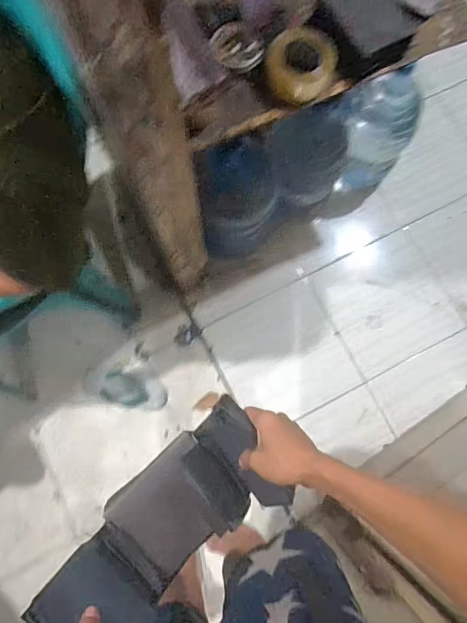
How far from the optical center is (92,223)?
1.32 meters

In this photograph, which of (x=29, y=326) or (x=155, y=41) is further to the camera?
(x=29, y=326)

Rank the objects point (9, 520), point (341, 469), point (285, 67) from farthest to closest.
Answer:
point (9, 520)
point (285, 67)
point (341, 469)

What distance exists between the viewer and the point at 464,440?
970mm

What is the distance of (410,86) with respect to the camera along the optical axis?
1138mm

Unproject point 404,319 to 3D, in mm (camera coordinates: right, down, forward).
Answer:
(561, 27, 1371)

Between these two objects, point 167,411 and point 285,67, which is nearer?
point 285,67

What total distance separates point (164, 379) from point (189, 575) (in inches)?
22.12

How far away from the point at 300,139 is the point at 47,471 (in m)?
1.26

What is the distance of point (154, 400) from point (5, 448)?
1.566ft

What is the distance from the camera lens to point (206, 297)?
1.38m

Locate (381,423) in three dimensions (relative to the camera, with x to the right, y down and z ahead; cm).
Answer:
(46.6, 35.5, 131.5)

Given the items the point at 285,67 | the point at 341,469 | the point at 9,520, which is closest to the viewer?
the point at 341,469

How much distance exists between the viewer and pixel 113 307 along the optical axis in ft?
4.54

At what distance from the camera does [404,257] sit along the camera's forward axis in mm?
1489

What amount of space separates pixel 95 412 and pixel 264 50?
110.6cm

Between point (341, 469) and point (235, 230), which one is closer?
point (341, 469)

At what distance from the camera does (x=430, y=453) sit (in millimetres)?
1022

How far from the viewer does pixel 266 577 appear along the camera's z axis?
64.1 centimetres

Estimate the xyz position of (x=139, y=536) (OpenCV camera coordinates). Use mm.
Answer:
(-135, 322, 598)

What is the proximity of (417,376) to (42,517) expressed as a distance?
124.2 centimetres

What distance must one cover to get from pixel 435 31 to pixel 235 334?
91.7 cm

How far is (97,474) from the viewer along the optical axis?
129.5 centimetres
